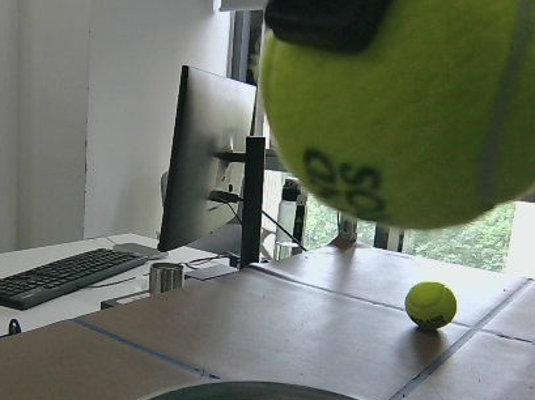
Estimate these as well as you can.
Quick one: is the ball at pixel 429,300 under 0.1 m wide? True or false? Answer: true
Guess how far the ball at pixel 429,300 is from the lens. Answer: roughly 828 mm
